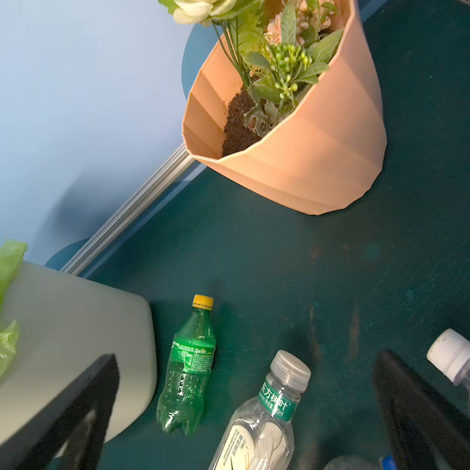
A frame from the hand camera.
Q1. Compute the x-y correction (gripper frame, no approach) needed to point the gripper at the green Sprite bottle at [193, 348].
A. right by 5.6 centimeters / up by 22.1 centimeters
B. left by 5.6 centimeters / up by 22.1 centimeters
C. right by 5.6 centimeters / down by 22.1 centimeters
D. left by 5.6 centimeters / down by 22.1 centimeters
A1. D

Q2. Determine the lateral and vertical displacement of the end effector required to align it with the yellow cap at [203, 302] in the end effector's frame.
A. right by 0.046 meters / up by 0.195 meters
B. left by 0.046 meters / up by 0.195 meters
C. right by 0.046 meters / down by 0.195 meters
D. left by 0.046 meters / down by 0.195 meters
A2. D

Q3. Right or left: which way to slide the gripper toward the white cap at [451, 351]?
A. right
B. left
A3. A

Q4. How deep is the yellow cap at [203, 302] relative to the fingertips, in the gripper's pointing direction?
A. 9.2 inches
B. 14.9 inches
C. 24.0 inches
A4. A

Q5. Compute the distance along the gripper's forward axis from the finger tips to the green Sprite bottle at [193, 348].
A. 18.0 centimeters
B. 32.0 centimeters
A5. A

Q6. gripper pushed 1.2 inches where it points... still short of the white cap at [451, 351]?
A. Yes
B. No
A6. A

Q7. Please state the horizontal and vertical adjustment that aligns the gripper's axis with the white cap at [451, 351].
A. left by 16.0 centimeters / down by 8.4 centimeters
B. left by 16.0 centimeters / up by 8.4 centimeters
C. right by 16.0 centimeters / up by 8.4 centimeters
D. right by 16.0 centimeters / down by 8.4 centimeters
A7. D

